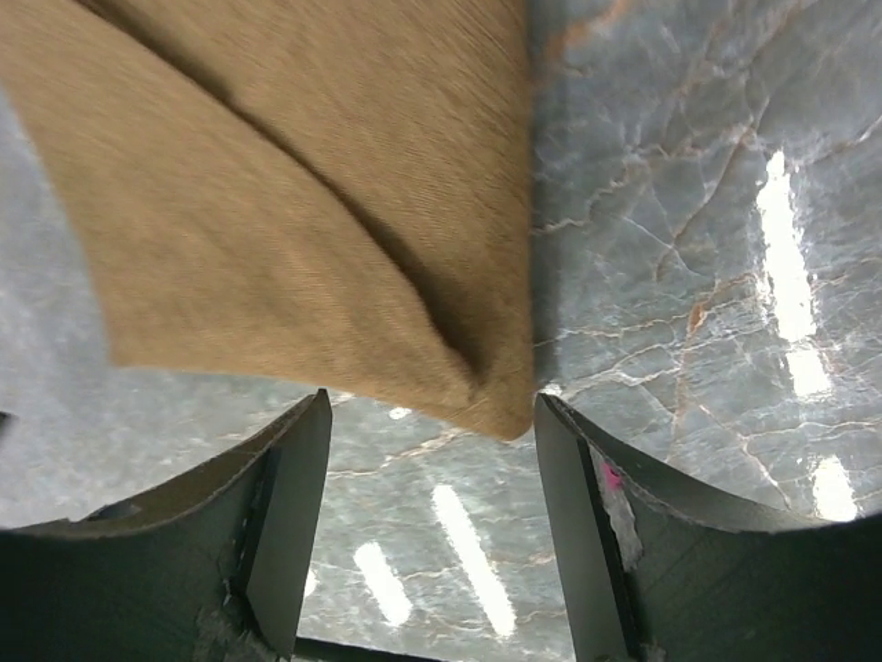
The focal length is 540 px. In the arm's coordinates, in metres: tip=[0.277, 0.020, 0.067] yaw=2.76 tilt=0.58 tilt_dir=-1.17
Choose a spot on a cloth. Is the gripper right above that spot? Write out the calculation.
Cloth: pixel (290, 179)
Where the gripper would land: (460, 371)
Gap right in the picture ≈ -0.075 m
Gap up in the picture ≈ 0.048 m
Picture right, in the arm's axes = (cos(yaw), sin(yaw)) = (cos(2.76), sin(2.76)) = (-0.928, 0.372)
Picture up, in the arm's axes = (-sin(yaw), cos(yaw)) = (-0.372, -0.928)
Move = gap right × picture right + gap up × picture up = -0.075 × (-0.928, 0.372) + 0.048 × (-0.372, -0.928) = (0.052, -0.072) m
Goal = tip + move = (0.277, 0.020) + (0.052, -0.072) = (0.329, -0.052) m
Distance to move = √(0.052² + (-0.072)²) = 0.089 m
Lined up (within 0.02 m)? 0.089 ≥ 0.02, so no
